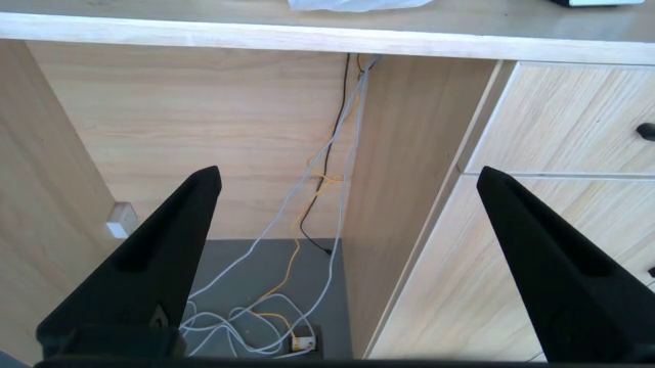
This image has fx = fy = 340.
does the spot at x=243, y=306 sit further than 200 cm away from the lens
no
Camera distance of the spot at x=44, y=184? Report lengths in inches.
It's about 30.9 in away.
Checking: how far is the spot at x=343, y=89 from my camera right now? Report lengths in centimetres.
I'd say 82.8 cm.
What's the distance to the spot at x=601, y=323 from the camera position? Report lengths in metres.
Its depth is about 0.073 m.
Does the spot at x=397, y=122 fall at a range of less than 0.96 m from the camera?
yes
